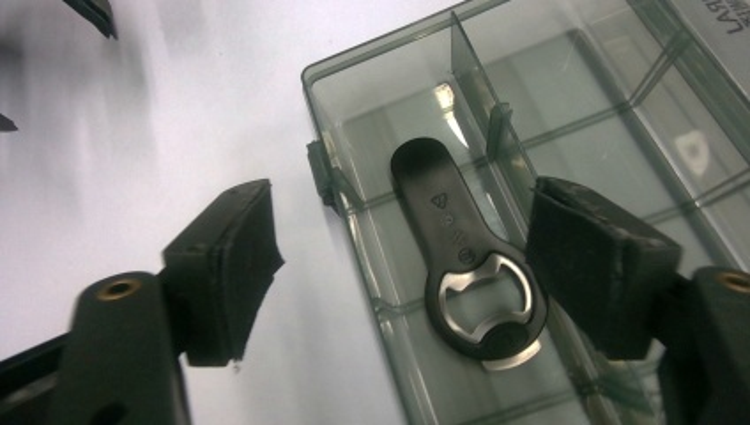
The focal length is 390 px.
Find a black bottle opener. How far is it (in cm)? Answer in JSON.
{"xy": [467, 255], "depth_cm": 15.2}
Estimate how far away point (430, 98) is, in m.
0.186
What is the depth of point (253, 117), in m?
0.205
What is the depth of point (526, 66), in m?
0.183
